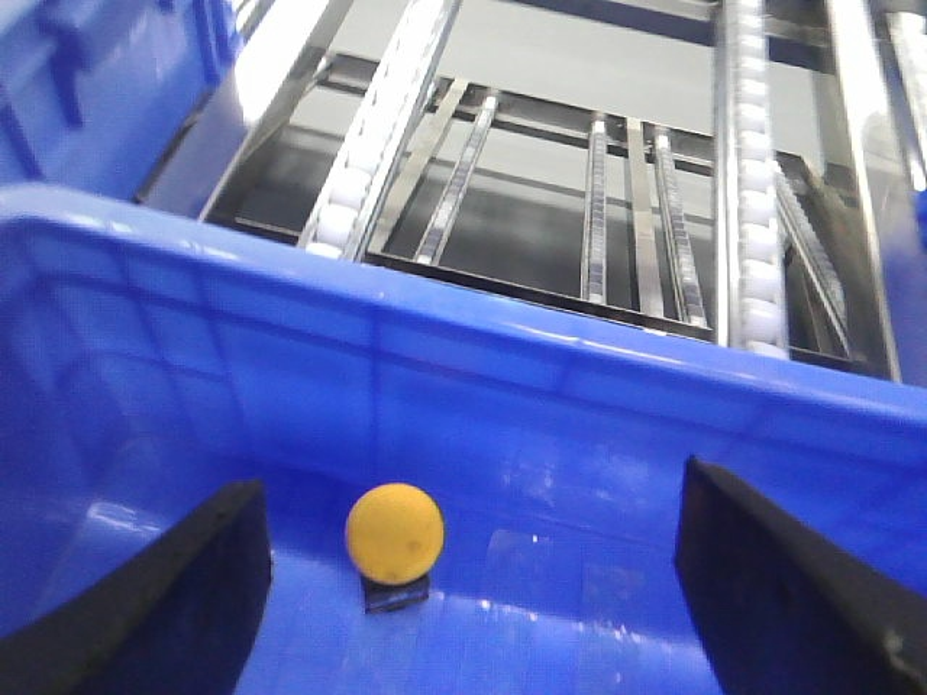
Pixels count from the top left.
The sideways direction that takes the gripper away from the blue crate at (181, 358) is right.
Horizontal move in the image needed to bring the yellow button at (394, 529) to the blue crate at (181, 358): left.
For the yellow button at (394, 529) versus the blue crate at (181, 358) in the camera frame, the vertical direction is down.
